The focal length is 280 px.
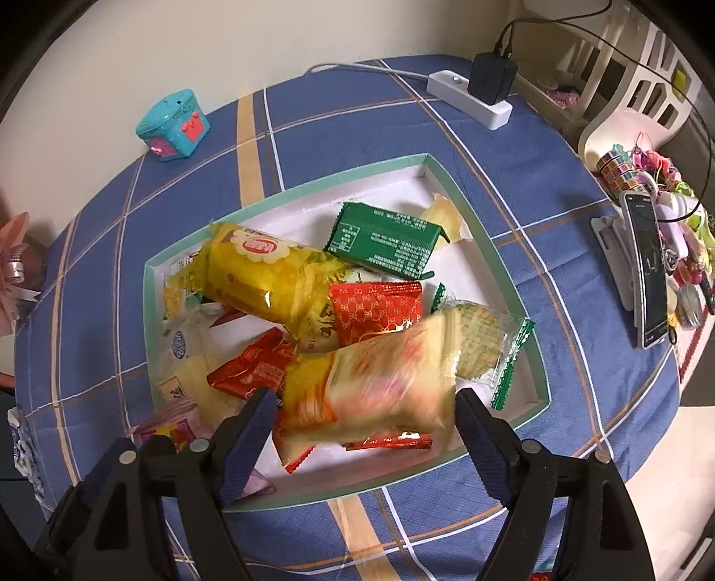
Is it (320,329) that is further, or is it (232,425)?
(320,329)

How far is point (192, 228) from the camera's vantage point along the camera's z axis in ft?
0.793

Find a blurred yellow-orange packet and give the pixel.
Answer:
[380,380]

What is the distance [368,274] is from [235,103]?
1.281 feet

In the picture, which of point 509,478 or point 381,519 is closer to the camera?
point 509,478

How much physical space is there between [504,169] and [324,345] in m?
0.260

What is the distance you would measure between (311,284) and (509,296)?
0.141 m

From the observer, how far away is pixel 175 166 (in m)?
0.279

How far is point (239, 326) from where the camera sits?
20.9 cm

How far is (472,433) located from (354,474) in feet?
0.402

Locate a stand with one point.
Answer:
[615,262]

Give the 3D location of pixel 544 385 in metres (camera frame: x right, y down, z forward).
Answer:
(0.129, 0.051, 0.160)

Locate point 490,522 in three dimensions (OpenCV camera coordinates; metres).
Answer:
(0.103, 0.166, 0.154)

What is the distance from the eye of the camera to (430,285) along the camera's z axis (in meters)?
0.209

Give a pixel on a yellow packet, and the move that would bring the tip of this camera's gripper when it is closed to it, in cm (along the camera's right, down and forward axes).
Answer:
(267, 277), offset (-5.4, -5.7, 1.9)

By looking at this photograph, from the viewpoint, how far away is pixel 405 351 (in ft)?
0.344

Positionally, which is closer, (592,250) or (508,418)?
(508,418)

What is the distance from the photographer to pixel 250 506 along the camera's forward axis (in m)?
0.151

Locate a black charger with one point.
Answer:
[493, 79]

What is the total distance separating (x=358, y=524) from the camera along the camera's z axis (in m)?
0.166

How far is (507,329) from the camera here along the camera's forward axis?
0.163 m
